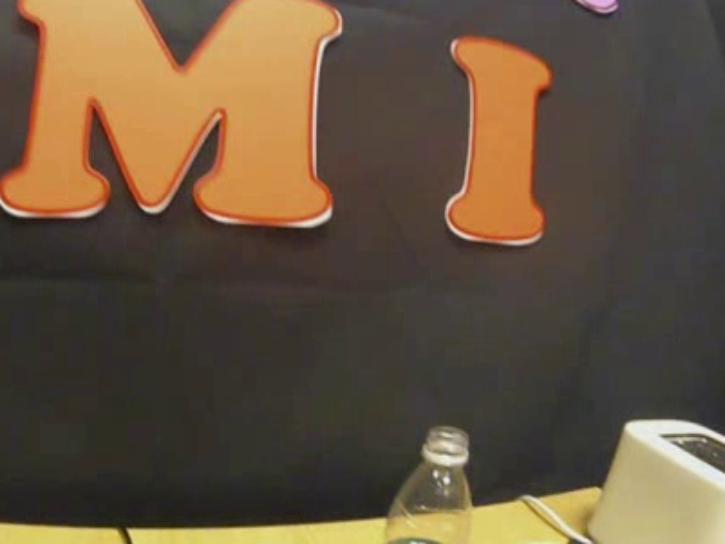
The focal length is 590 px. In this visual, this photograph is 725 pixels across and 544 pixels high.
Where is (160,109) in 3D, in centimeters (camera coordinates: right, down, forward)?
(-20.3, -20.0, 56.3)

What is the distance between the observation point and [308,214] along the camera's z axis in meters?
0.633

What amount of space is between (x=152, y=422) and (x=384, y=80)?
52.6 centimetres

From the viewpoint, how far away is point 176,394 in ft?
1.977

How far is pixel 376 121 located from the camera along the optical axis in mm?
657

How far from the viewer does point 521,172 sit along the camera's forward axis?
733 mm

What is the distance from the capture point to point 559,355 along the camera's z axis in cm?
78.6

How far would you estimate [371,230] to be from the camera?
26.17 inches

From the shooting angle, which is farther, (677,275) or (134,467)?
(677,275)

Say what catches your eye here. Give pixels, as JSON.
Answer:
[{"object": "water bottle", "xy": [431, 508]}, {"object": "white toaster", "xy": [693, 512]}]

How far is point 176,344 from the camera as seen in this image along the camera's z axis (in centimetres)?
59.7

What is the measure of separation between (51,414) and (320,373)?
1.036 ft

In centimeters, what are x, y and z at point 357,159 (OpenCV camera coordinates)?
(-0.2, -14.5, 65.2)

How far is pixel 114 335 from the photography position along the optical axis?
57.2cm

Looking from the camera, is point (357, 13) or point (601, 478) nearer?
point (357, 13)

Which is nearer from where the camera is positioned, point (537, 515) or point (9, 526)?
point (9, 526)

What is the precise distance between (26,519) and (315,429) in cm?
38.2

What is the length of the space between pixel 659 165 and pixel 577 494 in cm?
56.9
